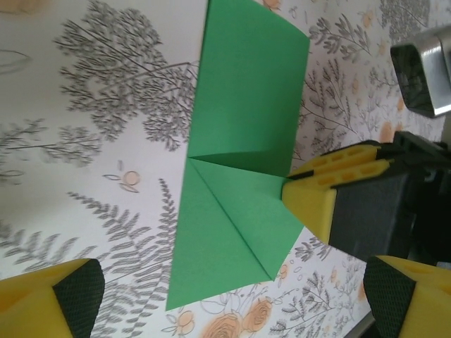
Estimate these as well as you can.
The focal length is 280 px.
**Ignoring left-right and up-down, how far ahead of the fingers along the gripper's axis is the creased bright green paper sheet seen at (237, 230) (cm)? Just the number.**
8.5

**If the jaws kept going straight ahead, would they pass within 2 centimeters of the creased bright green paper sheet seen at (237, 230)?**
No

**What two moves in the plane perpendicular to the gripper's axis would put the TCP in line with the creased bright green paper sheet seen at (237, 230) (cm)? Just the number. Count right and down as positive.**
(0.4, 5.0)

